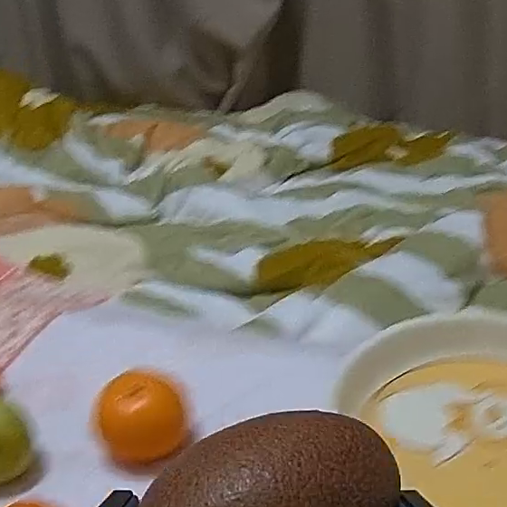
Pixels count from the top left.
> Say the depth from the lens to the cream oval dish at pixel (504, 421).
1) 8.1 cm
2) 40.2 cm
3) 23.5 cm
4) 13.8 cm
2
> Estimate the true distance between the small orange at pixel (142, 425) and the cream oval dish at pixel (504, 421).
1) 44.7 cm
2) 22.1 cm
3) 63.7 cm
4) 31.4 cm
2
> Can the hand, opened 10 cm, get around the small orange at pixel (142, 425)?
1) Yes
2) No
1
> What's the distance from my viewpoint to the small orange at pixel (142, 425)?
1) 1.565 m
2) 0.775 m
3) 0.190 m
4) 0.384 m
4
